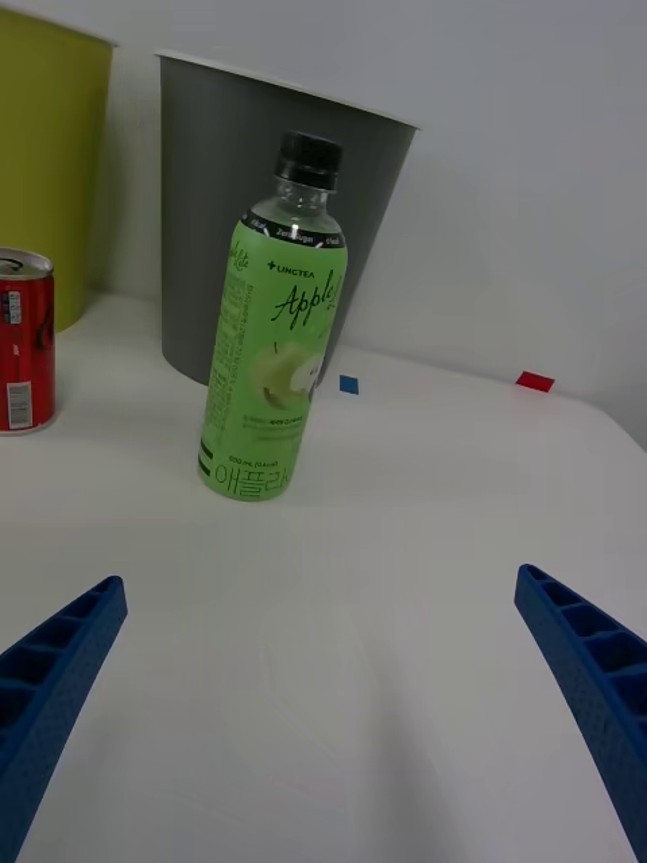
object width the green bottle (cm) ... 6.0
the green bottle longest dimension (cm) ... 20.4
